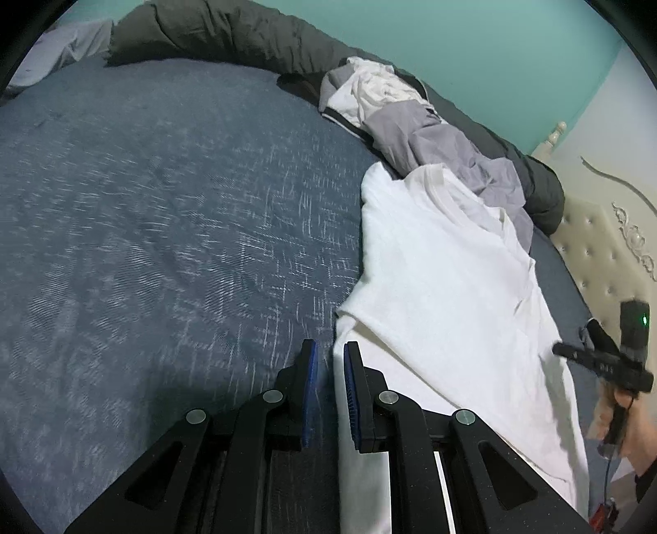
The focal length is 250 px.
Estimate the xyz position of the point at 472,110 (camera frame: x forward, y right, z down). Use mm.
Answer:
(767, 611, -713)

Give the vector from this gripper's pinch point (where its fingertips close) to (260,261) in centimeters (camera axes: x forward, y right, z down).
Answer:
(1.8, -4.1, -4.5)

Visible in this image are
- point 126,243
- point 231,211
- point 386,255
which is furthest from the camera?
point 386,255

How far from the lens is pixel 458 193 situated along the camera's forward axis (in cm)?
31.0

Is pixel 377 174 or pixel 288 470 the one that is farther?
pixel 377 174

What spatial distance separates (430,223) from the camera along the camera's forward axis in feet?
0.90

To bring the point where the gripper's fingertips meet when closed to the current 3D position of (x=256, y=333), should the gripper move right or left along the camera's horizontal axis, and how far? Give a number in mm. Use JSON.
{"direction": "left", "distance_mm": 36}

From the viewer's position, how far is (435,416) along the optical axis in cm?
6.8

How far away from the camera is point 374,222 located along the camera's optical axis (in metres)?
0.22

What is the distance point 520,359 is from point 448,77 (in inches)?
40.24

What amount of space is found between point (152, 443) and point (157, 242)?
0.11 metres

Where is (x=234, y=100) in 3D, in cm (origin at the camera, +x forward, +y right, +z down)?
(28.6, -14.0, -26.3)

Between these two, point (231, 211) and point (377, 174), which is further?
point (377, 174)

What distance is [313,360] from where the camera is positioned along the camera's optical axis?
0.10 m

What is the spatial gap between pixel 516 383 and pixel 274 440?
0.25 m

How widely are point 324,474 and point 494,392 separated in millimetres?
163

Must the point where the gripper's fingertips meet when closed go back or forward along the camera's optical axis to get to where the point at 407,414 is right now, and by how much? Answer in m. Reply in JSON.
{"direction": "back", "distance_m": 0.065}

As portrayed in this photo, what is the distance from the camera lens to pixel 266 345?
0.12 m

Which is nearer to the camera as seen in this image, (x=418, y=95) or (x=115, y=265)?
(x=115, y=265)

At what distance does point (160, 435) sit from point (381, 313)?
0.14 meters

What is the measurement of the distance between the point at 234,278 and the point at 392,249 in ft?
0.43

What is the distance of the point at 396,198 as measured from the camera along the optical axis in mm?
269

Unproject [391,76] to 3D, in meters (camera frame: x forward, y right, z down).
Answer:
(0.408, 0.135, -0.439)

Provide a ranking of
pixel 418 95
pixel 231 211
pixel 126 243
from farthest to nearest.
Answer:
1. pixel 418 95
2. pixel 231 211
3. pixel 126 243

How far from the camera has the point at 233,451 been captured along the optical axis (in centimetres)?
4.8

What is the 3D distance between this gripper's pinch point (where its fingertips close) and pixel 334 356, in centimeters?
0.9

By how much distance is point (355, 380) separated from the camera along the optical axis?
0.08 meters
